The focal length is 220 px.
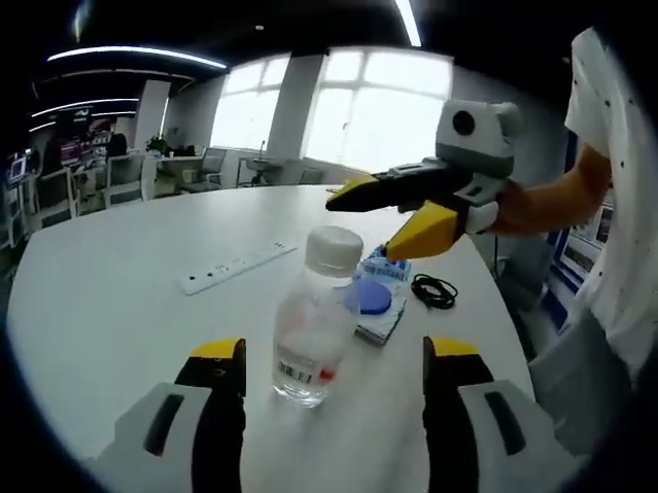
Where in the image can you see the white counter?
(112,298)

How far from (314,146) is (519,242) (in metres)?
2.841

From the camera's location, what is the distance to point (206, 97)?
11.253ft

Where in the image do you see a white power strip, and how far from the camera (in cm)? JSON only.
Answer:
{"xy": [238, 266], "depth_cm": 38.4}

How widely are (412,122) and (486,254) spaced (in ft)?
5.662

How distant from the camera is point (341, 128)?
2481mm

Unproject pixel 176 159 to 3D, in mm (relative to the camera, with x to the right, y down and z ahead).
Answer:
(-2218, -1255, 2376)

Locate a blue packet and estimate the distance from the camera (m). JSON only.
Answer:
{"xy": [378, 298], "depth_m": 0.359}

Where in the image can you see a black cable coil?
(434, 291)

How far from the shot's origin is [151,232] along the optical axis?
40.5cm

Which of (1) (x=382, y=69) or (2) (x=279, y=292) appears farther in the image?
(1) (x=382, y=69)

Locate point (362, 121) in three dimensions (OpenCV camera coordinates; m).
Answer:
(0.410, -1.535, 2.332)

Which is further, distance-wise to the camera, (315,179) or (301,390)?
(315,179)

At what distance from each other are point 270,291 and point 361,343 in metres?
0.165

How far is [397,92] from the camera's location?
2.019m

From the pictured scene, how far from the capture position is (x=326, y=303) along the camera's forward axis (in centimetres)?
12.0

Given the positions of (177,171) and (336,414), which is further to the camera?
(177,171)

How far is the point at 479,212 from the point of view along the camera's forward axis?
4.72 inches

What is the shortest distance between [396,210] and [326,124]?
1.891 m

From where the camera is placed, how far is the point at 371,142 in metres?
2.364

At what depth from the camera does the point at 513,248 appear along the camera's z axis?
1.770 m

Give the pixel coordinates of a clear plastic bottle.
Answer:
[313, 320]
